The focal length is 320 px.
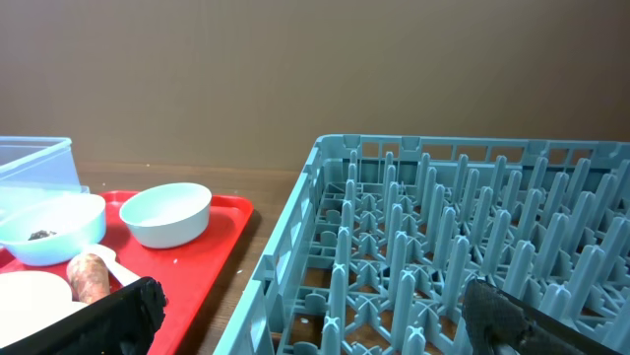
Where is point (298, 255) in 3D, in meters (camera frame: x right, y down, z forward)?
(-0.014, 0.083, 0.335)

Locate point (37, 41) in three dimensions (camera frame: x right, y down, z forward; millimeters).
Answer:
(-548, -270, 633)

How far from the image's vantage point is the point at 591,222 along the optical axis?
1.336ft

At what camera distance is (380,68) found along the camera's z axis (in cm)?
54.4

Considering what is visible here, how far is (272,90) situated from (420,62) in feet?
0.867

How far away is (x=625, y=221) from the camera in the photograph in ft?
1.011

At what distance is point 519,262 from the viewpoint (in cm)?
27.7

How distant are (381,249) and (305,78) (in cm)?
33.2

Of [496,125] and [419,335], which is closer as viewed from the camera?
[419,335]

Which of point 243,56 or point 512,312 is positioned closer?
point 512,312

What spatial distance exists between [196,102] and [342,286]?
20.07 inches

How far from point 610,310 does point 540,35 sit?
1.295 feet

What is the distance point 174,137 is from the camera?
669 mm

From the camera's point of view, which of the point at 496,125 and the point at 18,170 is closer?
the point at 18,170

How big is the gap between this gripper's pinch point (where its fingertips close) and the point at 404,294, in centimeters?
17.4

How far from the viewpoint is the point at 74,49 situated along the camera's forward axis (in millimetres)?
627

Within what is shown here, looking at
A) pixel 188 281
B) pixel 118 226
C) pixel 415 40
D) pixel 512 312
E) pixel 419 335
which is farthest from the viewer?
pixel 415 40

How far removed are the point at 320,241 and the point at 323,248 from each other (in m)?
0.027

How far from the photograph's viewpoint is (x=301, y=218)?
14.27 inches

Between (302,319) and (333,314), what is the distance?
0.213 ft

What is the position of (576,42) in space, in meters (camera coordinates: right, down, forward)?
(0.402, -0.203, 0.480)

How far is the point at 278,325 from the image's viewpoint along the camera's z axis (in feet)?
0.927

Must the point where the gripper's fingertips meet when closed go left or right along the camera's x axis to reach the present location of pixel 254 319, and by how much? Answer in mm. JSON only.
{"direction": "left", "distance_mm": 38}

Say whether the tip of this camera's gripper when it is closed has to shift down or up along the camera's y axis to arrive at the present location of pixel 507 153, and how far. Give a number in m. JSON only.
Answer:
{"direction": "up", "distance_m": 0.072}

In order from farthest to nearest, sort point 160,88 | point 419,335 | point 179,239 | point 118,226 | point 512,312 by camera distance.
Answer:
1. point 160,88
2. point 118,226
3. point 179,239
4. point 419,335
5. point 512,312

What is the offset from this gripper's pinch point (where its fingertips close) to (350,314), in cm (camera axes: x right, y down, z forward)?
(3.9, 10.1, 22.1)

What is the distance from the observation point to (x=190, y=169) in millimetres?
672
